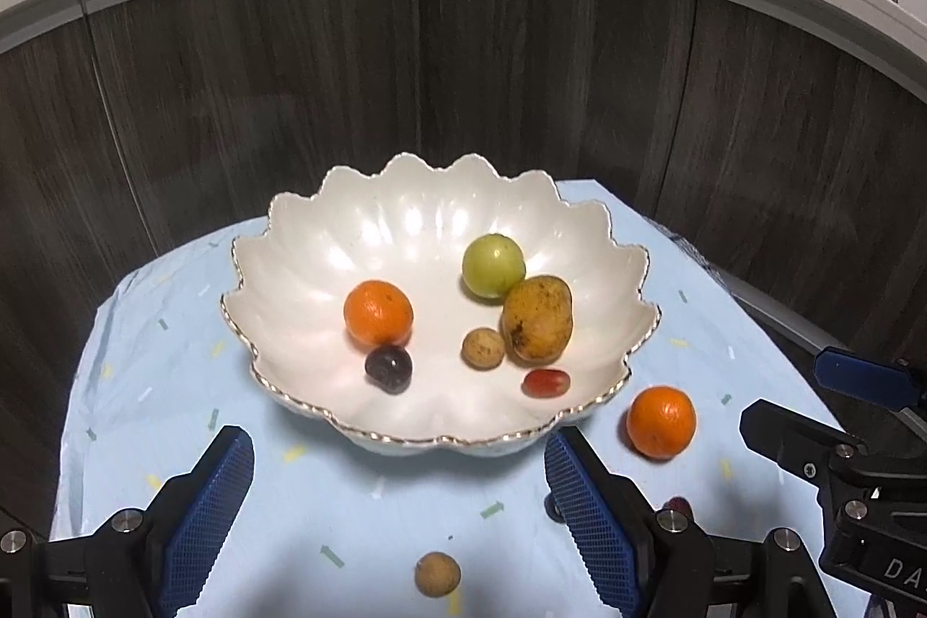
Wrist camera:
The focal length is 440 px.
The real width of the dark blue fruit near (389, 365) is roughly 1 in.
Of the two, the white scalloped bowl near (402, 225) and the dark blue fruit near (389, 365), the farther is the white scalloped bowl.
